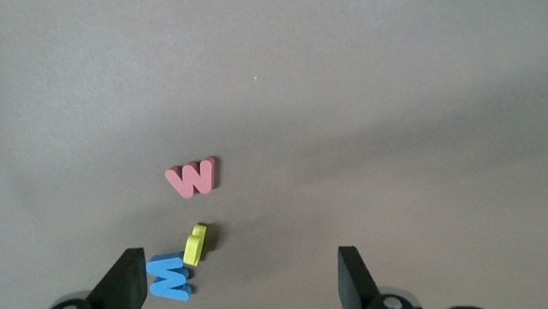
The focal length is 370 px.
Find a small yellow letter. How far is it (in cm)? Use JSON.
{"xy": [195, 243], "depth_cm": 25.7}
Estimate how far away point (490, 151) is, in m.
0.236
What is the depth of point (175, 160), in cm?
26.5
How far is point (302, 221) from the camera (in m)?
0.265
